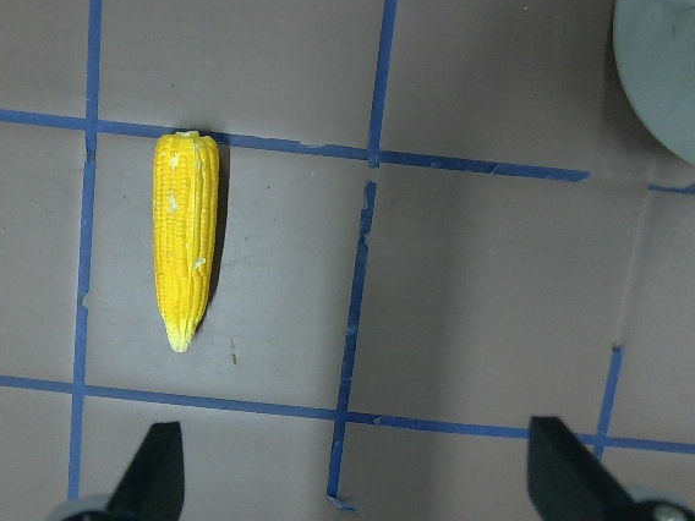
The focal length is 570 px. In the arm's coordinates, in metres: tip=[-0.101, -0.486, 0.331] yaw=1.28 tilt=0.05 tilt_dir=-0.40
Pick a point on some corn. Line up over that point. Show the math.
Corn: pixel (185, 157)
Spot straight below the gripper: (323, 235)
Gap right in the image ≈ -0.109 m
Gap up in the image ≈ 0.070 m
Image right, in the arm's axes = (cos(yaw), sin(yaw)) = (cos(1.28), sin(1.28)) = (0.287, 0.958)
Image up, in the arm's axes = (-sin(yaw), cos(yaw)) = (-0.958, 0.287)
Move = gap right × image right + gap up × image up = -0.109 × (0.287, 0.958) + 0.070 × (-0.958, 0.287) = (-0.098, -0.084) m
Goal = tip + move = (-0.101, -0.486) + (-0.098, -0.084) = (-0.199, -0.570) m
Length of the move = √((-0.098)² + (-0.084)²) = 0.129 m
Lined up before the move (within 0.02 m)? 0.129 ≥ 0.02, so no
